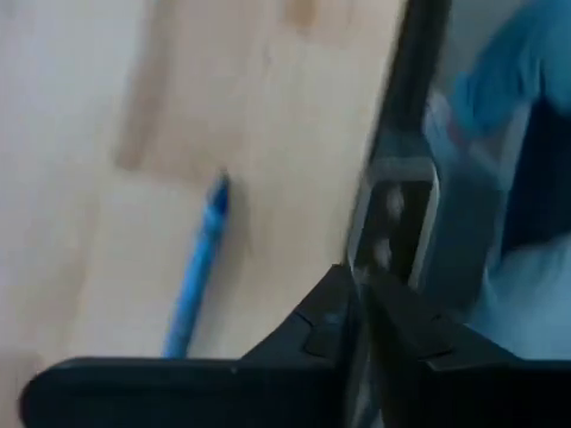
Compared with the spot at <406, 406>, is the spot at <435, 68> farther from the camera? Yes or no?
yes
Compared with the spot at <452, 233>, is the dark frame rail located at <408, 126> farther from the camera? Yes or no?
yes
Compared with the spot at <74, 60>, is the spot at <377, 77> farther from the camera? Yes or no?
yes
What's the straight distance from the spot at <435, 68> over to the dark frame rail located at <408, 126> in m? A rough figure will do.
0.03
